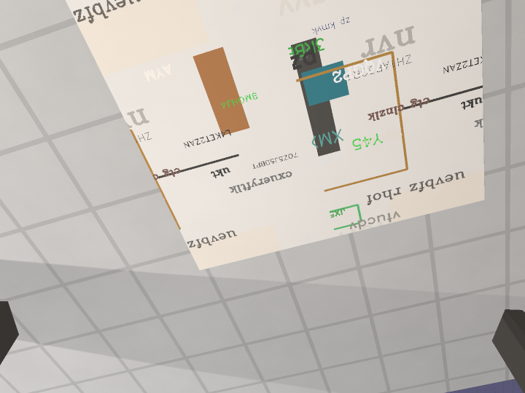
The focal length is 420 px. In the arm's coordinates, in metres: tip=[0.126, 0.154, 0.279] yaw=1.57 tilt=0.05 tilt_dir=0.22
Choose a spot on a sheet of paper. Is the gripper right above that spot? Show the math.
Sheet of paper: pixel (295, 112)
Spot straight below the gripper: (253, 79)
Gap right in the image ≈ 0.026 m
Gap up in the image ≈ -0.019 m
Image right, in the arm's axes = (cos(yaw), sin(yaw)) = (cos(1.57), sin(1.57)) = (0.001, 1.000)
Image up, in the arm's axes = (-sin(yaw), cos(yaw)) = (-1.000, 0.001)
Move = gap right × image right + gap up × image up = 0.026 × (0.001, 1.000) + (-0.019) × (-1.000, 0.001) = (0.019, 0.026) m
Target = tip + move = (0.126, 0.154) + (0.019, 0.026) = (0.145, 0.180) m
Length of the move = √(0.019² + 0.026²) = 0.032 m
Lined up (within 0.02 m)? 0.032 ≥ 0.02, so no
